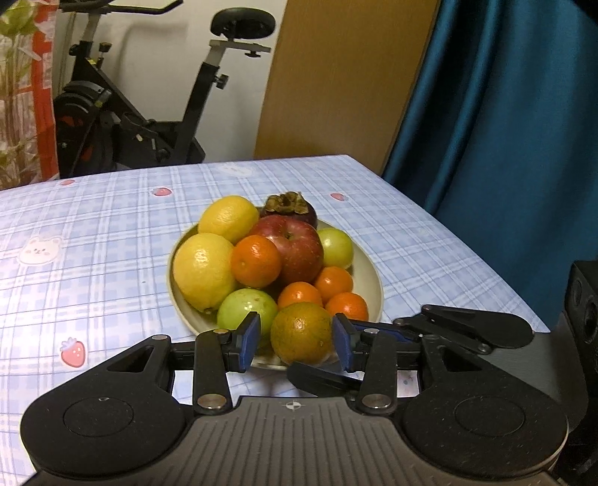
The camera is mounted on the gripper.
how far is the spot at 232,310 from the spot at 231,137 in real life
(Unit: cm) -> Roughly 119.5 centimeters.
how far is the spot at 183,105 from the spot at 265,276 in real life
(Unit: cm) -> Roughly 122.9 centimeters.
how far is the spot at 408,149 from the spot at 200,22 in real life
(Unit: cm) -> Roughly 101.9 centimeters.
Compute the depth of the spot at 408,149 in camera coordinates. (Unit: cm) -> Its depth is about 60.0 centimeters.
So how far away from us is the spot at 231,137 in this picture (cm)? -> It's about 120.0 centimeters away.
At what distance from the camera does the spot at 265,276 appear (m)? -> I'd estimate 0.195 meters.
